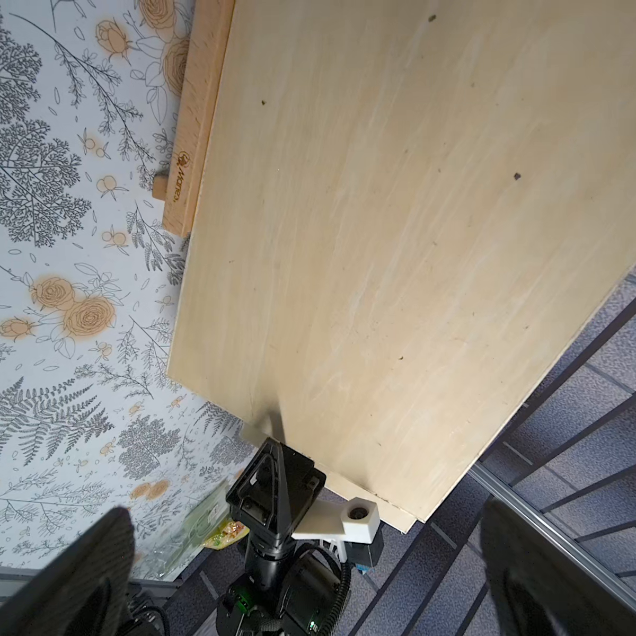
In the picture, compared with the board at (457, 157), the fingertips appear lower.
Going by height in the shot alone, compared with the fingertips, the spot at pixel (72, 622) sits lower.
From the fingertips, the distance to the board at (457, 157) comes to 21.2 centimeters.
